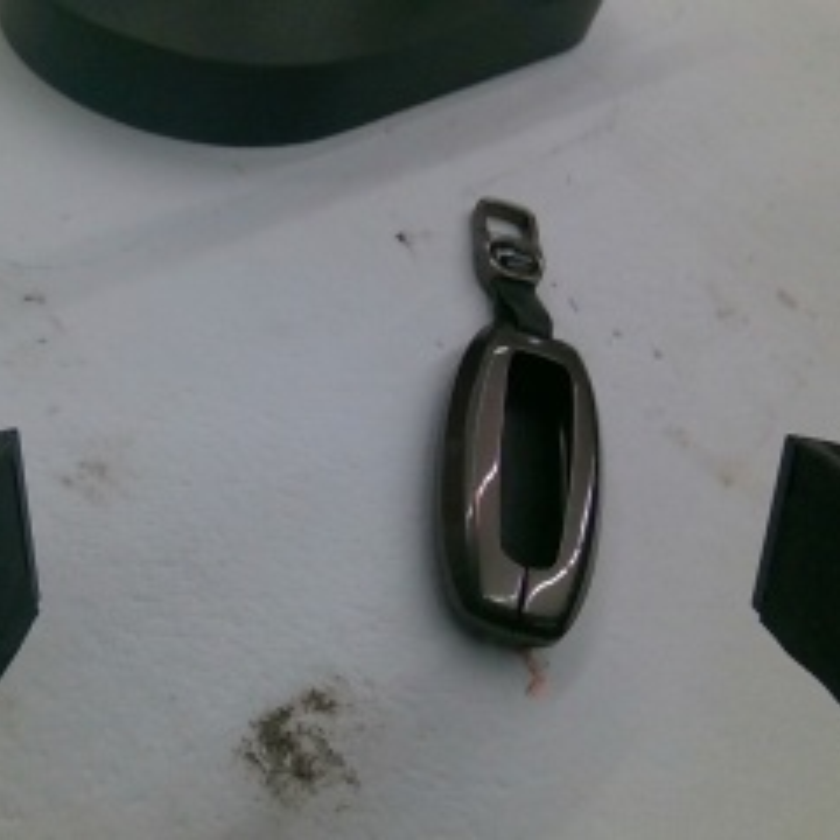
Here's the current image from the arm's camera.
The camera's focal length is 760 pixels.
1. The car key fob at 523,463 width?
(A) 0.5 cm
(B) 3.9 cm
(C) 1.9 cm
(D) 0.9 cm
(B)
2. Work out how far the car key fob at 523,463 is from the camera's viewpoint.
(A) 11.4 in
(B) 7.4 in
(B)
